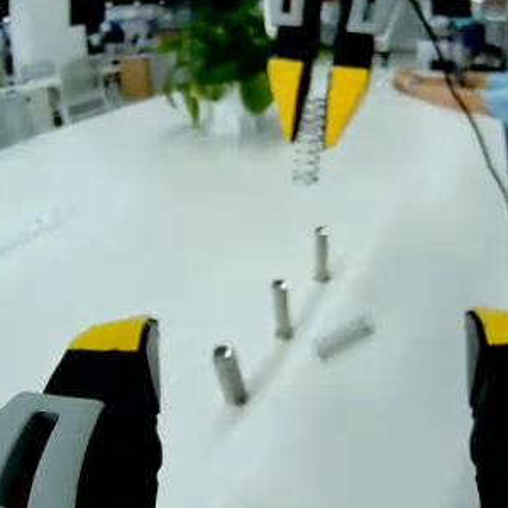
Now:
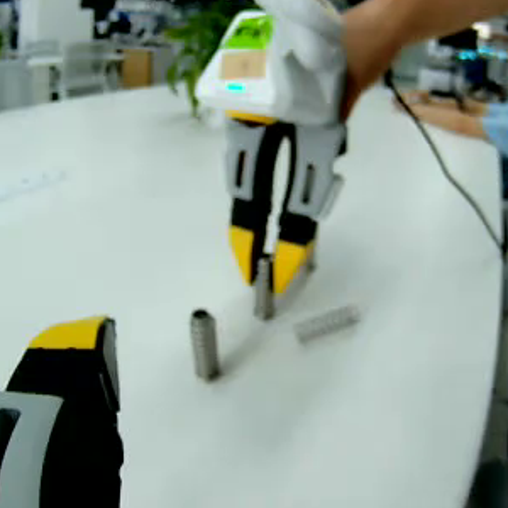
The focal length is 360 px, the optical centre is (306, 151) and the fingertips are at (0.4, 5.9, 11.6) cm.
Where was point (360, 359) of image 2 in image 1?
[376, 372]
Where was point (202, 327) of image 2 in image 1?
[224, 362]
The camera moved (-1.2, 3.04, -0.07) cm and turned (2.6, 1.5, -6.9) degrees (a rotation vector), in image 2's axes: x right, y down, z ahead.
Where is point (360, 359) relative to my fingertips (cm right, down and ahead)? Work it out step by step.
Match in image 1: (376, 372)
Lens distortion: too large to triangulate
Depth ≈ 22.6 cm
Right of the camera ≈ 3.9 cm
Down from the camera ≈ 15.0 cm
Offset = (right, down, depth) − fingertips = (3.9, 15.0, 22.6) − (0.4, 5.9, 11.6) = (3.5, 9.1, 11.0) cm
Between the fingers? no
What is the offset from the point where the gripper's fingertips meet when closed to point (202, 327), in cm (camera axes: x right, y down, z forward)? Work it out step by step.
Match in image 1: (224, 362)
Lens distortion: too large to triangulate
Depth ≈ 18.1 cm
Right of the camera ≈ -5.9 cm
Down from the camera ≈ 10.0 cm
Offset = (right, down, depth) − fingertips = (-5.9, 10.0, 18.1) − (0.4, 5.9, 11.6) = (-6.3, 4.1, 6.5) cm
Between the fingers? no
